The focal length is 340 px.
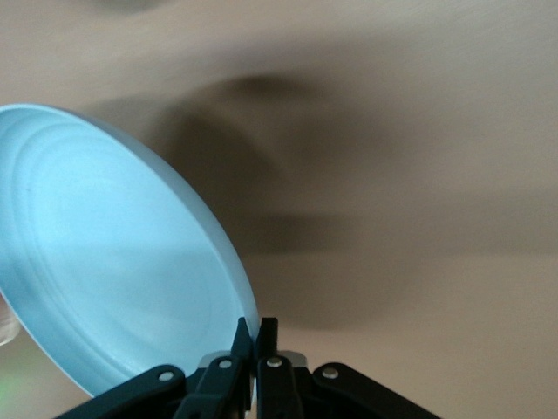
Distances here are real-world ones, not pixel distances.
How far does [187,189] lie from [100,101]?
0.161m

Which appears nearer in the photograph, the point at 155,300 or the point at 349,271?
the point at 155,300

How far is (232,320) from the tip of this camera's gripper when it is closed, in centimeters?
1.9

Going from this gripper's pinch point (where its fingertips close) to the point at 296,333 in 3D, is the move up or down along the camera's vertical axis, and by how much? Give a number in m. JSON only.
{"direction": "down", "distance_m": 0.048}

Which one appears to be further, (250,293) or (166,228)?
(166,228)

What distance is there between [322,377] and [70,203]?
161mm

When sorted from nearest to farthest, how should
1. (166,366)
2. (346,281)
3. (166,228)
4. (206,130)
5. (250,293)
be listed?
(166,366) < (250,293) < (166,228) < (206,130) < (346,281)

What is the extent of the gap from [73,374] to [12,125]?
16.0cm

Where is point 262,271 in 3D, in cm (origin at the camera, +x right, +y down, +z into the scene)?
(-1.5, 4.9, 27.6)

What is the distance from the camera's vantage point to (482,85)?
175mm

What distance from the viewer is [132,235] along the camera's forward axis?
18.0 centimetres

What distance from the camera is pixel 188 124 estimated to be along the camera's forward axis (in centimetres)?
23.5

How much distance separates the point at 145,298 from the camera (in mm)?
201

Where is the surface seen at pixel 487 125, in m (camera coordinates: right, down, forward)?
(0.113, -0.047, 0.182)

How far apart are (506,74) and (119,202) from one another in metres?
0.208

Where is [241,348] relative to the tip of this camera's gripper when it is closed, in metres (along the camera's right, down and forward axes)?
(-0.004, -0.007, -0.034)

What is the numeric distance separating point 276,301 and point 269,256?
0.045m

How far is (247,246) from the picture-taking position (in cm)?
27.0

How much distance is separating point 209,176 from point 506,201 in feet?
0.638

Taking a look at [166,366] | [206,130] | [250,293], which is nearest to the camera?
[166,366]

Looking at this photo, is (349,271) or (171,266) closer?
(171,266)

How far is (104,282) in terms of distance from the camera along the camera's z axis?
8.18 inches

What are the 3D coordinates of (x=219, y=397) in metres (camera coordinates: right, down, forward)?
(-0.017, 0.051, 0.092)

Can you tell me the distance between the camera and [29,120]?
5.94 inches

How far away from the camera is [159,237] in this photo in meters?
0.174

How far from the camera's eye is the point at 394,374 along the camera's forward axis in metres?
0.292

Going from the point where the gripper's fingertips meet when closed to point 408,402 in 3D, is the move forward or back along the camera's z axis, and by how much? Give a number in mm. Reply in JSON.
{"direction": "back", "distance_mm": 69}
